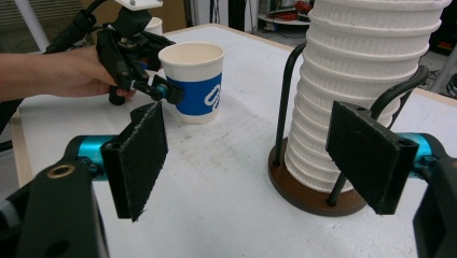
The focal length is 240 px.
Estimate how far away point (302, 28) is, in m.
3.065
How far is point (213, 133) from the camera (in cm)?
30.5
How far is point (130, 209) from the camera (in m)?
0.074
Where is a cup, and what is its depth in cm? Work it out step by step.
Position in the image: (198, 106)
Edges: (191, 42), (191, 123)
Span in pixels = 123 - 42 = 81 px
Physical span ~ 11.0 cm
Depth = focal length * physical span / span in pixels = 240 * 11.0 / 81 = 32.6 cm
